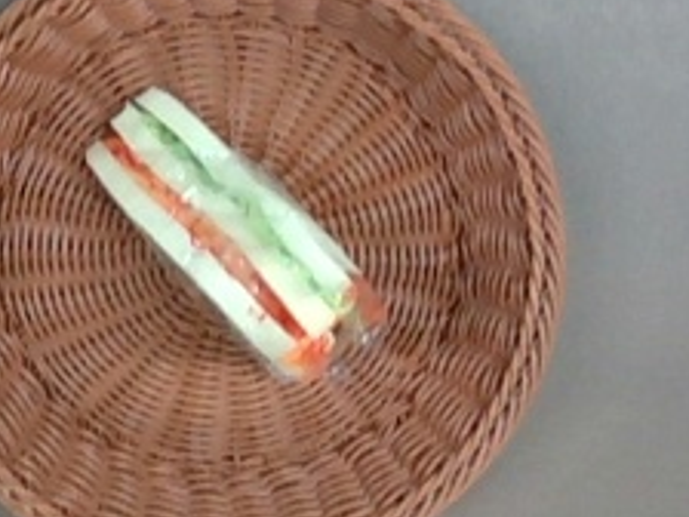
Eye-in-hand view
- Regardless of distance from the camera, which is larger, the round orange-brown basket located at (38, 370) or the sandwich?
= round orange-brown basket
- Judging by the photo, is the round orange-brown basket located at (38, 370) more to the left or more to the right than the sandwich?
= left
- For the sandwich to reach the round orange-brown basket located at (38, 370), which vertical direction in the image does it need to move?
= down
